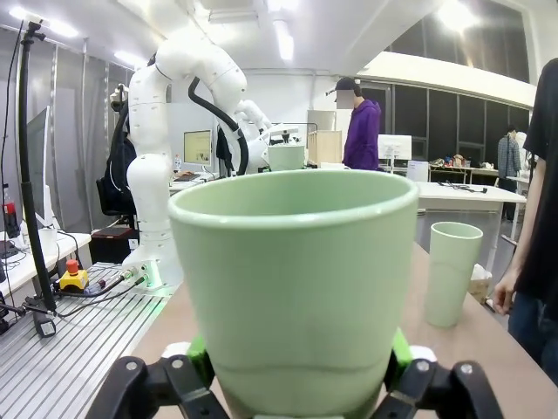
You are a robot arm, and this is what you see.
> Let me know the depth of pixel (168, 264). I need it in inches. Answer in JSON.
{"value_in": 35.7}
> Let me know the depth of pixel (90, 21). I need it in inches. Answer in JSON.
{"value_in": 103.8}
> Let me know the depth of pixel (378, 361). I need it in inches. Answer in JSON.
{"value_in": 3.3}
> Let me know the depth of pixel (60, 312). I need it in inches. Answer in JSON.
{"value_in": 28.1}
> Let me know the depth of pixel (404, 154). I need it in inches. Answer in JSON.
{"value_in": 188.7}
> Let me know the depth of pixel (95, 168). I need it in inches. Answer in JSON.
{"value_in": 160.5}
